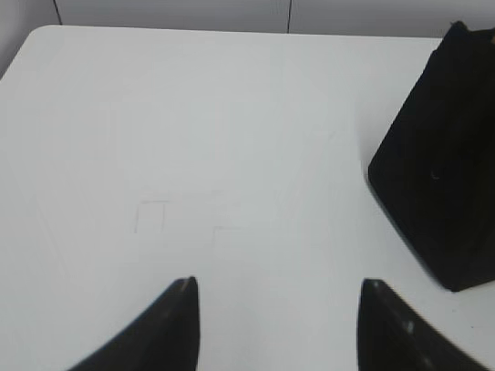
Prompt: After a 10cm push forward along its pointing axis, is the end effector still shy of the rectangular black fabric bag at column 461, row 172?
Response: yes

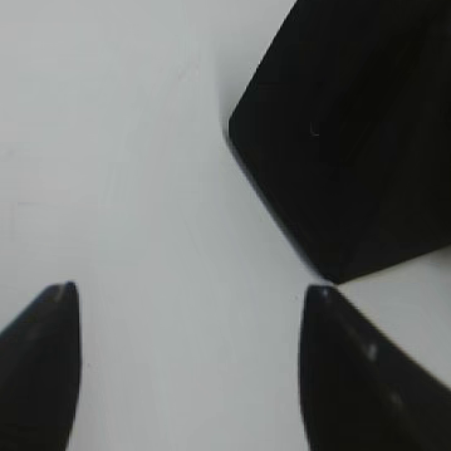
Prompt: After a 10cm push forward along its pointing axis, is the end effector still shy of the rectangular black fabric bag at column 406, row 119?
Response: yes

